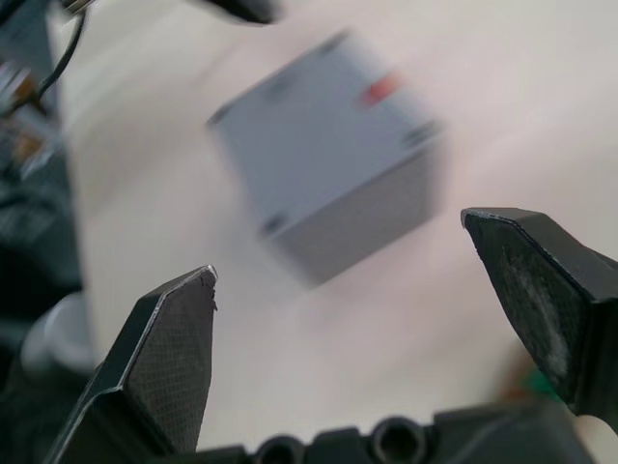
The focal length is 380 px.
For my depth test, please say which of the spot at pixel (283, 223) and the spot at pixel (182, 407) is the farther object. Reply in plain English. The spot at pixel (283, 223) lies farther out.
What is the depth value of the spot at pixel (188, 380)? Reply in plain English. Looks like 7.8 centimetres.
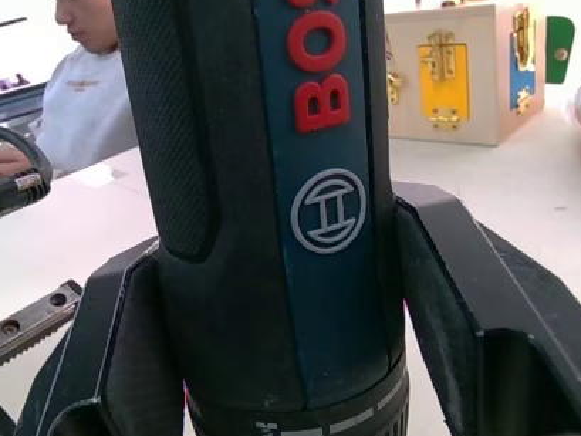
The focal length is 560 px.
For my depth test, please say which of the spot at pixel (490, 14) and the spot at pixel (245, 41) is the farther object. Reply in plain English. The spot at pixel (490, 14) lies farther out.
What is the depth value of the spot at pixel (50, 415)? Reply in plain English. Looks like 5.8 centimetres.
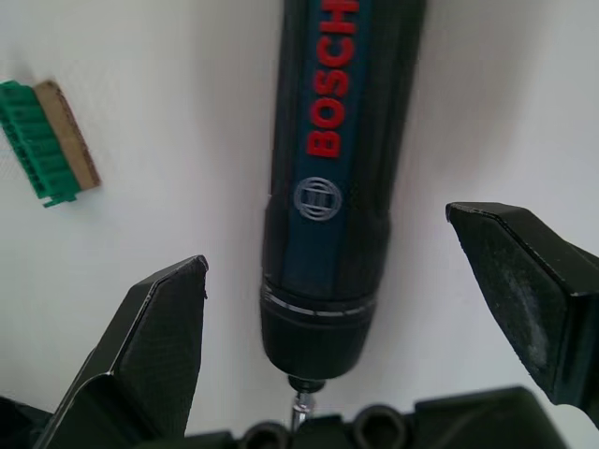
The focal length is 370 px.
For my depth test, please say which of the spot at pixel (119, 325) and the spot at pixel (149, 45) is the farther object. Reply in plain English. The spot at pixel (149, 45) lies farther out.
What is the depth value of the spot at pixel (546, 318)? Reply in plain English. Looks like 6.7 centimetres.
